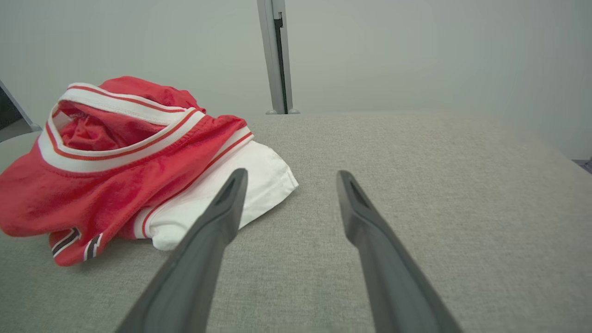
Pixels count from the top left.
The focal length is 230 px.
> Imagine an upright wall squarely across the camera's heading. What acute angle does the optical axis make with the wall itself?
51 deg
